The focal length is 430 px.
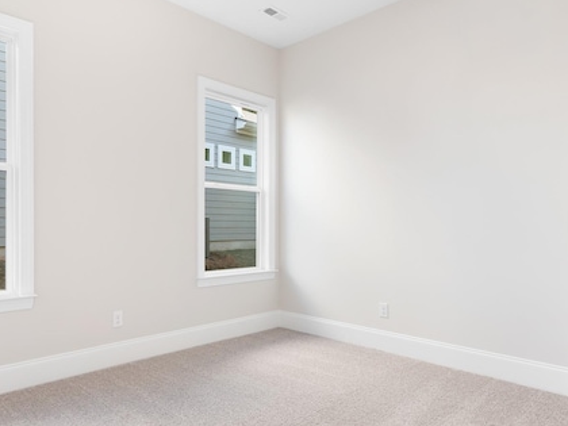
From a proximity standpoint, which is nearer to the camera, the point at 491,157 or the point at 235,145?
the point at 491,157

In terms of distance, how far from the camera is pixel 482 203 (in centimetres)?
322

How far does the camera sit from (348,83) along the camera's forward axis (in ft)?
13.2

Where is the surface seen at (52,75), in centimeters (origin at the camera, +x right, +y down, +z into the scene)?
(-158, -94, 282)

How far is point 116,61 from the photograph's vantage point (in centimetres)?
319

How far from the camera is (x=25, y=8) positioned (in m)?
2.71

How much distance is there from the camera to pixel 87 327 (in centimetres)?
297

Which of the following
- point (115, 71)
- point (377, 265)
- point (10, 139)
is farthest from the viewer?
point (377, 265)

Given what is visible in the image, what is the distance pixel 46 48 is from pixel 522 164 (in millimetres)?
3307

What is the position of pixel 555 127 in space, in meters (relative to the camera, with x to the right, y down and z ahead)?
(1.73, -0.54, 2.94)

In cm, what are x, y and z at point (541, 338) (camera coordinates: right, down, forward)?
(168, 83, 295)

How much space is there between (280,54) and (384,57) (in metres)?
1.25

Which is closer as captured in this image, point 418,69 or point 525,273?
point 525,273

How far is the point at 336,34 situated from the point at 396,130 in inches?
45.4

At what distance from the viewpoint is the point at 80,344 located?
2.93 m

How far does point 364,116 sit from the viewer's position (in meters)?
3.90

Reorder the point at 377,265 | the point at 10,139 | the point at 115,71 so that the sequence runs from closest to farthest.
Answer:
the point at 10,139, the point at 115,71, the point at 377,265

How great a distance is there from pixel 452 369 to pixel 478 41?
241 cm

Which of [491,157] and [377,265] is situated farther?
[377,265]

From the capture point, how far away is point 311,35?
427 centimetres

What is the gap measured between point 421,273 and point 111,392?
2462 millimetres

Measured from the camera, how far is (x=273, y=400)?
8.47 feet

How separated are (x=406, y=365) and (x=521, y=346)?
78cm
